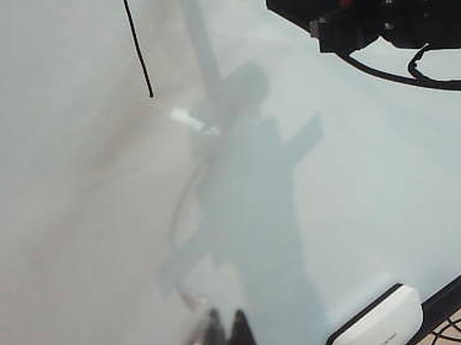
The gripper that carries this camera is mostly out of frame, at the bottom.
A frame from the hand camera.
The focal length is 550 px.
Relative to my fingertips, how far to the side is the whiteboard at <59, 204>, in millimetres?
165 mm to the left

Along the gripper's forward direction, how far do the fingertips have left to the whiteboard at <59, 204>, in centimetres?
Approximately 27.9 cm

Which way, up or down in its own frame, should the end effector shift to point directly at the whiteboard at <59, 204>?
Down

